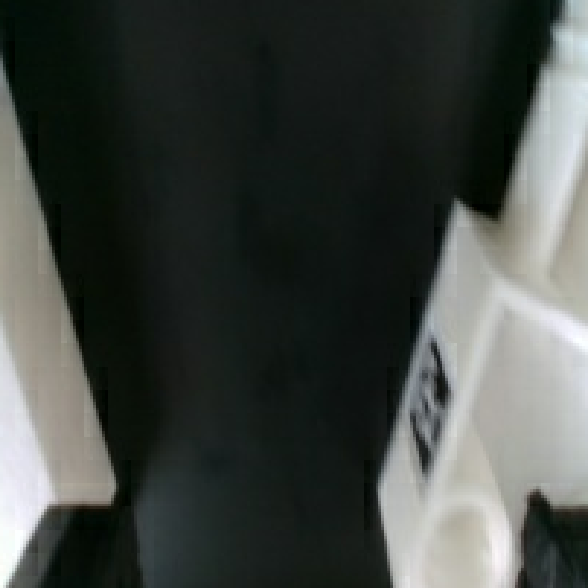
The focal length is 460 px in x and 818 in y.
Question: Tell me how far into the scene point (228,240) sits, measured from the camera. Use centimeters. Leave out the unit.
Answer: 15.3

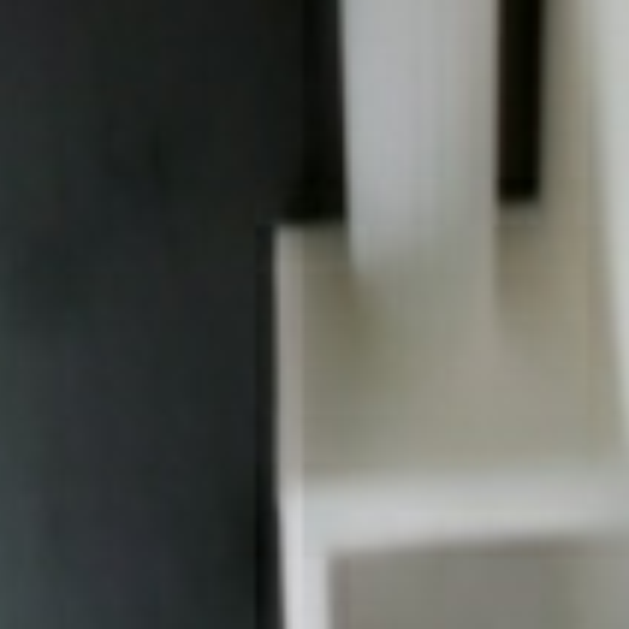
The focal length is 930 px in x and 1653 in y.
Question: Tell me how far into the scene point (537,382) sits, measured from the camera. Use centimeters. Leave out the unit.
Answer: 9.1

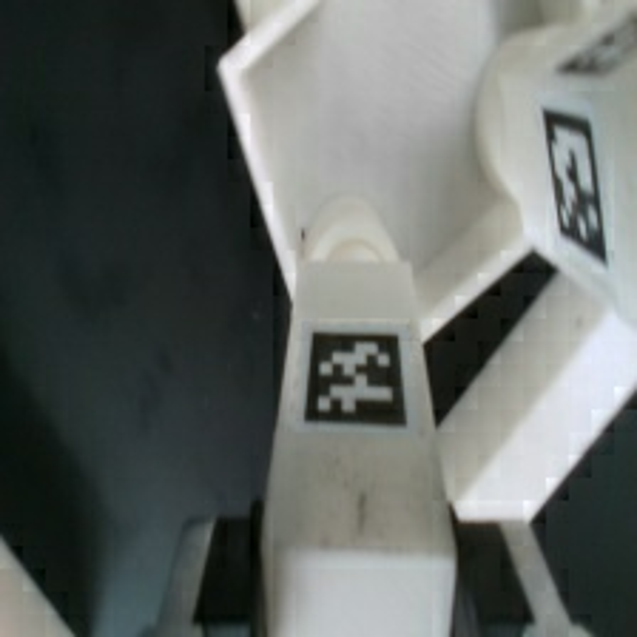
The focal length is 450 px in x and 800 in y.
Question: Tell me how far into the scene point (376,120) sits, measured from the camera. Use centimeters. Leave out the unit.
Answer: 15.8

